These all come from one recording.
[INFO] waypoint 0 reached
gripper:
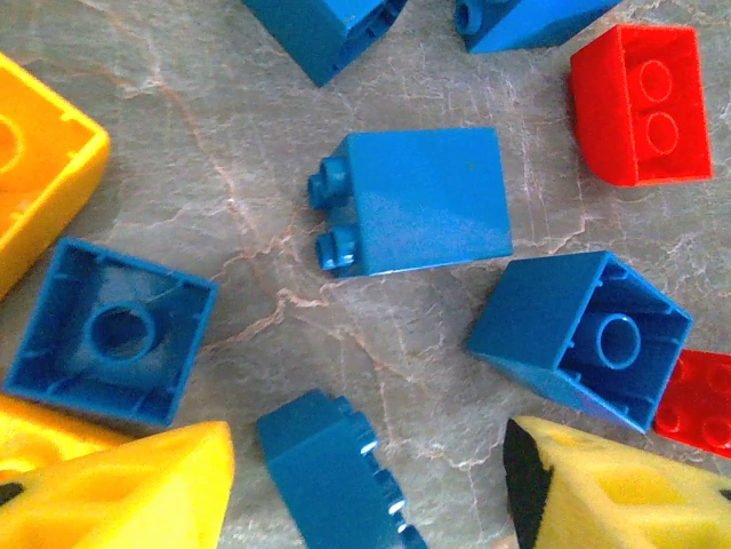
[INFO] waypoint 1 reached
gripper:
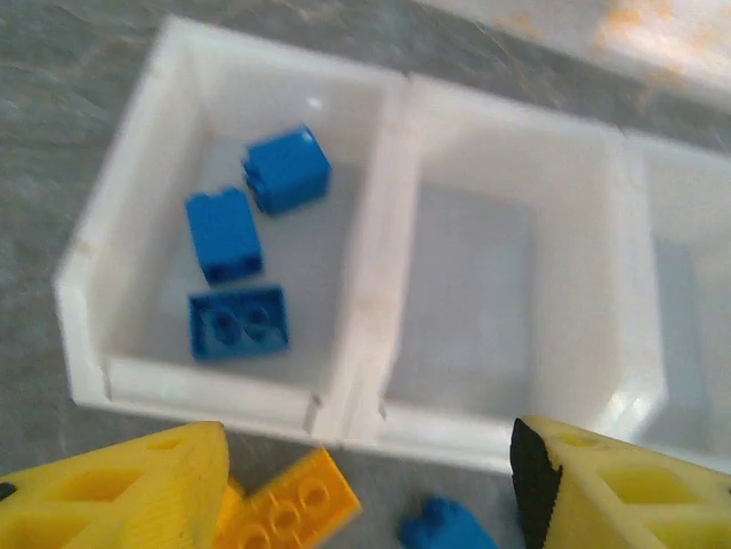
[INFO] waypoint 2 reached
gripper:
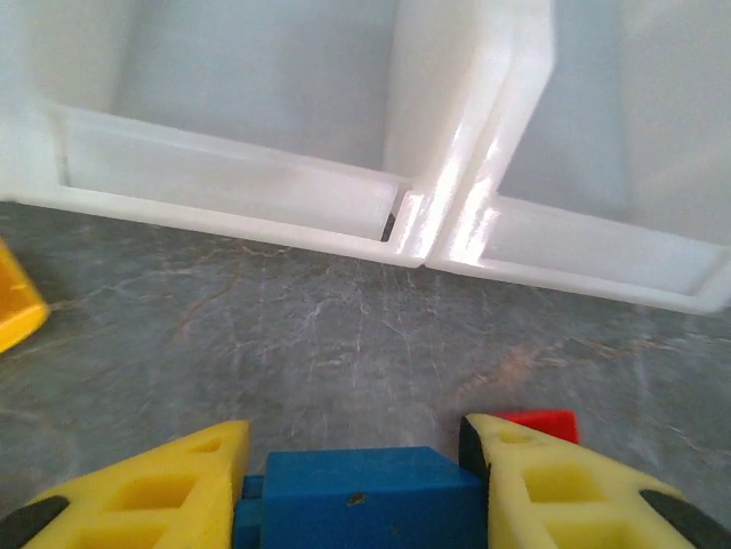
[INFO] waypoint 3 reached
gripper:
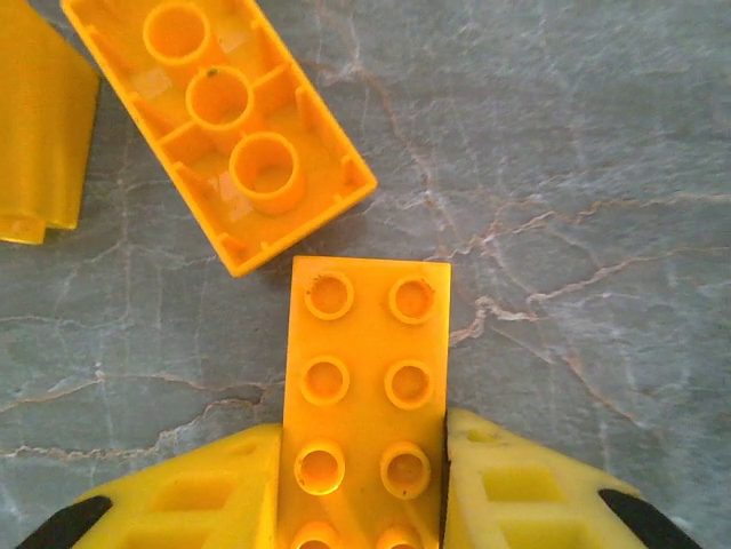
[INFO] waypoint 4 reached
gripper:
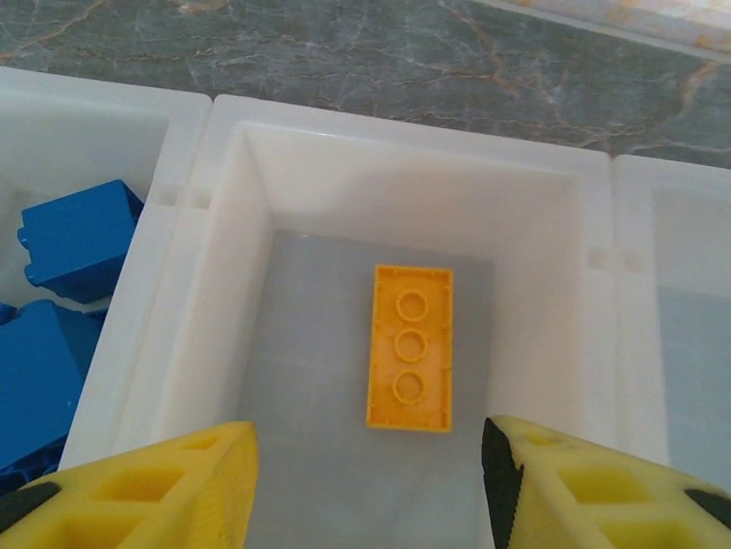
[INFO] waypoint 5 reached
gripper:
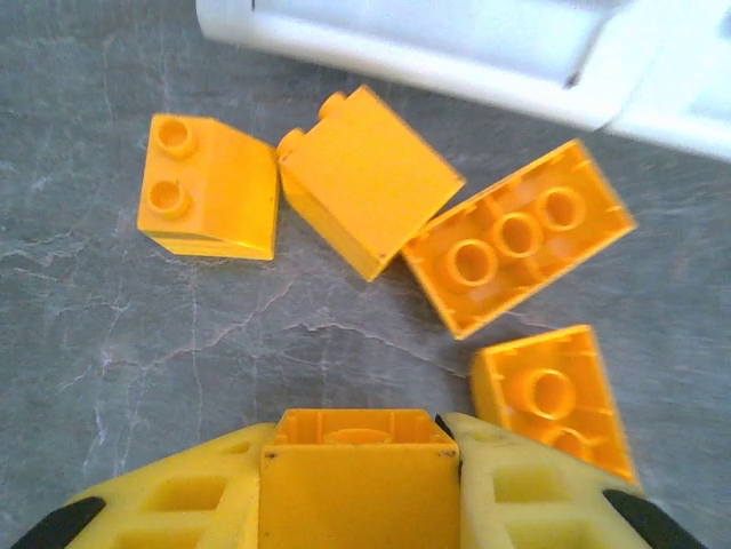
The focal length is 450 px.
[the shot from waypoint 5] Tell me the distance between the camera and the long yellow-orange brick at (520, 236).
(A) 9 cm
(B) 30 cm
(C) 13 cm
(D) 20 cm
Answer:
(C) 13 cm
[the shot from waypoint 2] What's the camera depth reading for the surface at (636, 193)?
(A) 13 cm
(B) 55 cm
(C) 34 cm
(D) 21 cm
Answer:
(D) 21 cm
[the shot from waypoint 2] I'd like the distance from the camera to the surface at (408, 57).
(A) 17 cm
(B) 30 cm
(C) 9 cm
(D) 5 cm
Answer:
(A) 17 cm
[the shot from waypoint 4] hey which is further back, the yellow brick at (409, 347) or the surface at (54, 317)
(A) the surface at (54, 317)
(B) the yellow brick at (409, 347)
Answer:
(B) the yellow brick at (409, 347)
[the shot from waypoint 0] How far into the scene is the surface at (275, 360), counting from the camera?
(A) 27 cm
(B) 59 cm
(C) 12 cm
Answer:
(C) 12 cm
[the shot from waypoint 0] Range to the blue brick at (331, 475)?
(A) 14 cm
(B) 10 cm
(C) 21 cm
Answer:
(B) 10 cm
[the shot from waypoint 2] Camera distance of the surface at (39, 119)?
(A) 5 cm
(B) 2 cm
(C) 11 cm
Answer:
(C) 11 cm
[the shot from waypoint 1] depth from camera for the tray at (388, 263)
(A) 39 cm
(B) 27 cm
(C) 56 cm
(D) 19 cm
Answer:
(D) 19 cm
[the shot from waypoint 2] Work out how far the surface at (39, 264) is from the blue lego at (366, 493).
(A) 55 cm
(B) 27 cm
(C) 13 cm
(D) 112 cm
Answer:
(C) 13 cm
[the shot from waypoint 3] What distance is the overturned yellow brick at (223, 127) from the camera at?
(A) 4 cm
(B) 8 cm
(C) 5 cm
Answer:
(B) 8 cm
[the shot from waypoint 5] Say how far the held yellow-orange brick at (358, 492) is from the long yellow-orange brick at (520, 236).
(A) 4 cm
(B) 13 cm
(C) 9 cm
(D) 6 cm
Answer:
(C) 9 cm
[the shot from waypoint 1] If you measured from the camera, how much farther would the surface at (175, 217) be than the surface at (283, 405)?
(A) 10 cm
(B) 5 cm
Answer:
(B) 5 cm
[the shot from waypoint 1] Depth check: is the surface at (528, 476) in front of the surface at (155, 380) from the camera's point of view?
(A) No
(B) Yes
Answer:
(B) Yes
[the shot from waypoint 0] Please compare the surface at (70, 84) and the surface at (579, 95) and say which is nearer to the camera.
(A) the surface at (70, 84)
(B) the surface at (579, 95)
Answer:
(A) the surface at (70, 84)
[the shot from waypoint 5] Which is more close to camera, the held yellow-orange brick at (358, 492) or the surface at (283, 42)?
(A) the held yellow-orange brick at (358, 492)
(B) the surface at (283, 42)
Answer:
(A) the held yellow-orange brick at (358, 492)
